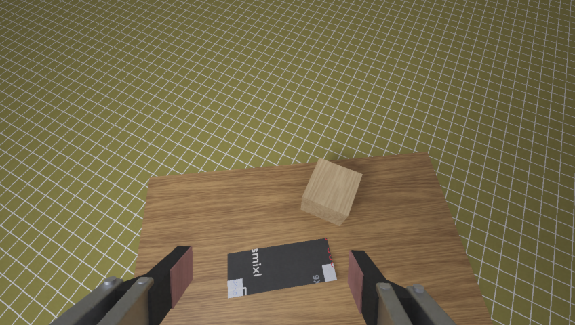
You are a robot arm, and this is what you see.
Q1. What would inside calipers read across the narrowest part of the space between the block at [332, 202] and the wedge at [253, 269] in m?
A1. ~0.021 m

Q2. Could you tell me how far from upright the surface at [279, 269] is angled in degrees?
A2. ~80 degrees

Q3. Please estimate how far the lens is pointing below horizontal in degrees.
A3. ~64 degrees

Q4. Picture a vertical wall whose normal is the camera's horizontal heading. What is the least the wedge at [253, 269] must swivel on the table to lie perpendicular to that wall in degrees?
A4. ~84 degrees

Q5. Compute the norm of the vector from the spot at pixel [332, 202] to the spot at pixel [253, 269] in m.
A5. ~0.127 m

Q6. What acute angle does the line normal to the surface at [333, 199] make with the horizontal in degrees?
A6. ~90 degrees

